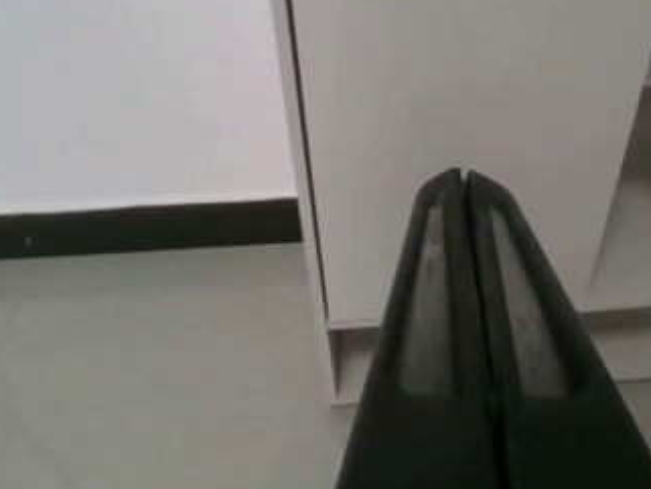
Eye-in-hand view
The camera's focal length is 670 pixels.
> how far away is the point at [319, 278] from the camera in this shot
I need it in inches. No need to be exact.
21 in
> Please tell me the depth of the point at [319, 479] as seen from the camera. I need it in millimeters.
621 mm
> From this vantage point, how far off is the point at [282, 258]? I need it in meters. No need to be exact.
0.81 m
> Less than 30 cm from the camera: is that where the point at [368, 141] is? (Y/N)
N
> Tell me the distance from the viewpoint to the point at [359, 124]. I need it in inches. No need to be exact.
17 in
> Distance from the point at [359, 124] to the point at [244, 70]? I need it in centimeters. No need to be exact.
30 cm
